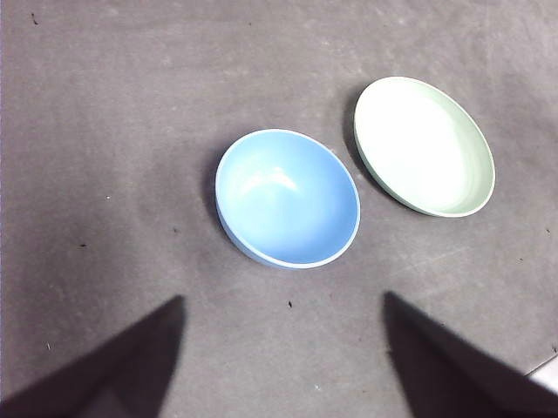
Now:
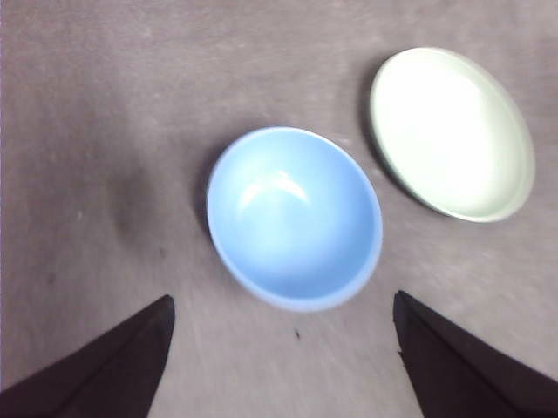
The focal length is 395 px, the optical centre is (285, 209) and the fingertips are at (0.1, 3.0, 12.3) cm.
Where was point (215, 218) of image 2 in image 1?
[222, 196]
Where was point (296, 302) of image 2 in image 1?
[288, 265]
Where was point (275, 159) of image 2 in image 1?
[271, 156]
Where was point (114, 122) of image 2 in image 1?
[139, 127]
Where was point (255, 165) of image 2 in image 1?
[256, 159]
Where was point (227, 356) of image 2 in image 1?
[230, 318]
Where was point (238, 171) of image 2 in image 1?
[241, 163]
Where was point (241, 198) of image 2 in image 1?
[244, 187]
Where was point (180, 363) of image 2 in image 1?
[189, 322]
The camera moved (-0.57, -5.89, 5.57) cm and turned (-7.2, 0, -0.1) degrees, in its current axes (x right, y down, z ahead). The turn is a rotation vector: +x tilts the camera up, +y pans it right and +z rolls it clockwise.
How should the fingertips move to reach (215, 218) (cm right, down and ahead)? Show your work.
Match in image 1: (222, 196)
Lens distortion: small
Without the rotation = (222, 196) rotated by (7.2, 0, 0.1) degrees = (221, 146)
Shift in y = 146 - 218 = -72 px
Pixels from centre = 146 - 209 = -63 px
Depth = (focal length · move down - pixels from centre · move ahead) / shift = (395 · (-5.89) - (-63) · 5.57) / (-72) = (-2326.55 - (-350.91)) / (-72) = -1975.64 / (-72) = 27.4 cm
Right of the camera = (x - centre x) · depth / focal length = (215 - 285) · 27.4 / 395 = -4.9 cm
Down from the camera = (y - centre y) · depth / focal length = (218 - 209) · 27.4 / 395 = 0.6 cm
From the fingertips = (right, down, depth) - fingertips = (-4.9, 0.6, 27.4) - (0.1, 3.0, 12.3) = (-5.0, -2.4, 15.1) cm
Would the fingertips close on that exact spot? no
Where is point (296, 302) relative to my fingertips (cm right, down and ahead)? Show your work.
Match in image 1: (288, 265)
Lens distortion: small
Without the rotation = (288, 265) rotated by (7.2, 0, 0.1) degrees = (288, 215)
Shift in y = 215 - 302 = -87 px
Pixels from centre = 215 - 209 = 6 px
Depth = (focal length · move down - pixels from centre · move ahead) / shift = (395 · (-5.89) - 6 · 5.57) / (-87) = (-2326.55 - 33.42) / (-87) = -2359.97 / (-87) = 27.1 cm
Right of the camera = (x - centre x) · depth / focal length = (296 - 285) · 27.1 / 395 = 0.8 cm
Down from the camera = (y - centre y) · depth / focal length = (302 - 209) · 27.1 / 395 = 6.4 cm
From the fingertips = (right, down, depth) - fingertips = (0.8, 6.4, 27.1) - (0.1, 3.0, 12.3) = (0.7, 3.4, 14.8) cm
Would the fingertips close on that exact spot? no
